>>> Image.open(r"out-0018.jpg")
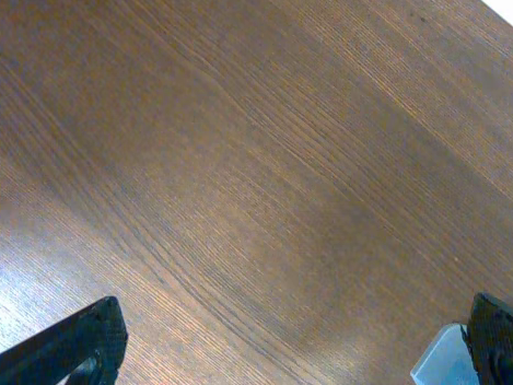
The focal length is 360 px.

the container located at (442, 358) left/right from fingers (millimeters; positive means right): +134
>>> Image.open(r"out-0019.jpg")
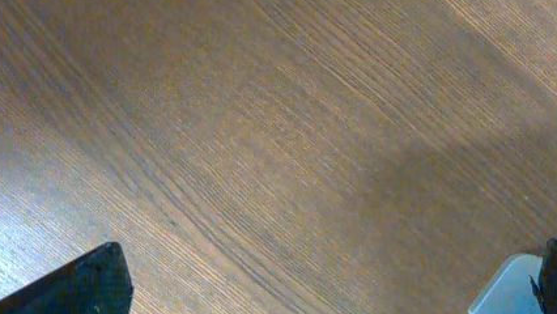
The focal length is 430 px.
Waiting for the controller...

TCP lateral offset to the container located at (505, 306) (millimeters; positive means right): +132
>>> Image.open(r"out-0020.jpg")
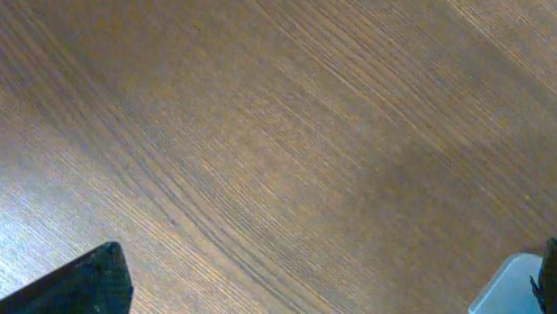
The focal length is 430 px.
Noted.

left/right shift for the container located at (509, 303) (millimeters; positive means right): +137
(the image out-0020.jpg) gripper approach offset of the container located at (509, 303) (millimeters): 166
